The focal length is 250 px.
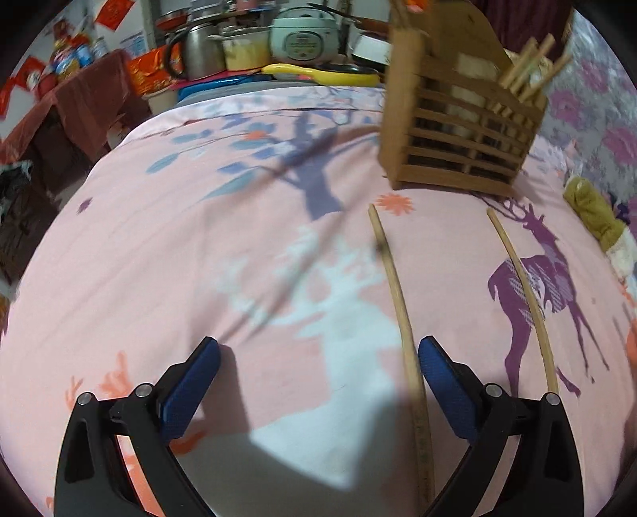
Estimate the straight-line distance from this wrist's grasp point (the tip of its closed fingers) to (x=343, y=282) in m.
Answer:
0.03

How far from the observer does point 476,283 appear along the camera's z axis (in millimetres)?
140

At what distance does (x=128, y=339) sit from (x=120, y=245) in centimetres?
8.4

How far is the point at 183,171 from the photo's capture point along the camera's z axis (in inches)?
7.73

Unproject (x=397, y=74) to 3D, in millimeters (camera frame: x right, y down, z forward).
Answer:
(62, -158, 142)

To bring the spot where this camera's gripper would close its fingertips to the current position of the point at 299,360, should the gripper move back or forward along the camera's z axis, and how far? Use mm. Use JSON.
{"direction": "back", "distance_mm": 21}

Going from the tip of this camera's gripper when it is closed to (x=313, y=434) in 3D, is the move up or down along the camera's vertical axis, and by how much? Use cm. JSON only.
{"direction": "down", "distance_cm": 3.7}

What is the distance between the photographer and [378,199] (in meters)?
0.18

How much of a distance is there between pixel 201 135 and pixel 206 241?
0.639 ft

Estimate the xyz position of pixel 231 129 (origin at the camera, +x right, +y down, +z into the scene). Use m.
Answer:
(-0.109, -0.174, 0.252)

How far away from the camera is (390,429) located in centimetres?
9.1

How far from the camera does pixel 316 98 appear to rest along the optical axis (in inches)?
12.59

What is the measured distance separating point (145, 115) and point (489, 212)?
225.6cm

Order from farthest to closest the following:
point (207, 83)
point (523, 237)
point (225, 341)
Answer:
1. point (207, 83)
2. point (523, 237)
3. point (225, 341)

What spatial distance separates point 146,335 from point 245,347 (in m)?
0.06

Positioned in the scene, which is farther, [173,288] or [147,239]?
[147,239]

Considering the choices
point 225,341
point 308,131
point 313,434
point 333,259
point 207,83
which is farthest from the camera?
point 207,83

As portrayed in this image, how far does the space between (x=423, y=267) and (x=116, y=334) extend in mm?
195

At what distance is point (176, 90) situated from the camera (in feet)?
1.78

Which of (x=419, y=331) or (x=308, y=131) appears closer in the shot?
(x=419, y=331)

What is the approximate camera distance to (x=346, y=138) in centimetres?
23.5

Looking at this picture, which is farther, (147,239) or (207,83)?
(207,83)

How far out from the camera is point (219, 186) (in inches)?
6.94

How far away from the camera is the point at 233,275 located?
13.4 cm

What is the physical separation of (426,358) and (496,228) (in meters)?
0.15

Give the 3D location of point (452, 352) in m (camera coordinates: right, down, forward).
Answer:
(0.071, 0.044, 0.113)

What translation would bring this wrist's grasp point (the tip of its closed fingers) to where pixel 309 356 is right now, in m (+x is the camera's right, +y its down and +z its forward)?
(-0.005, 0.006, -0.020)
